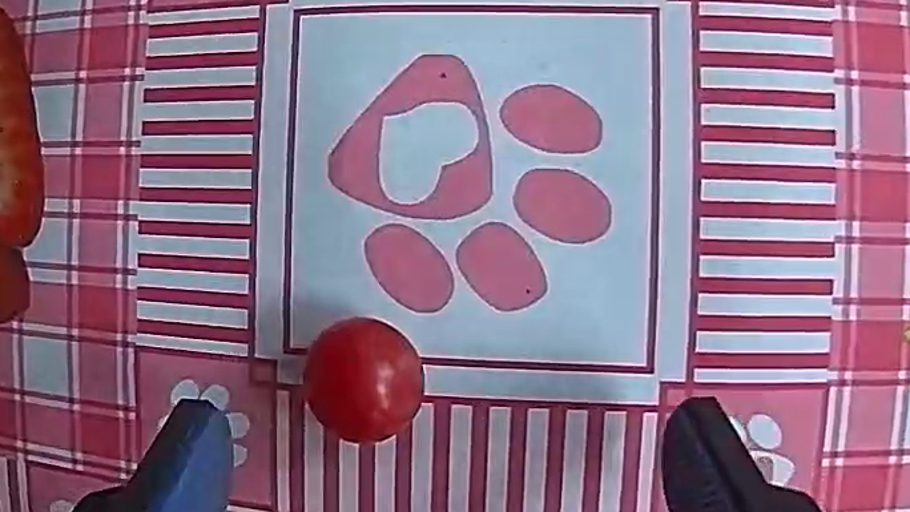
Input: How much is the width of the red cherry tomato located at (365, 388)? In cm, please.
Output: 1.9
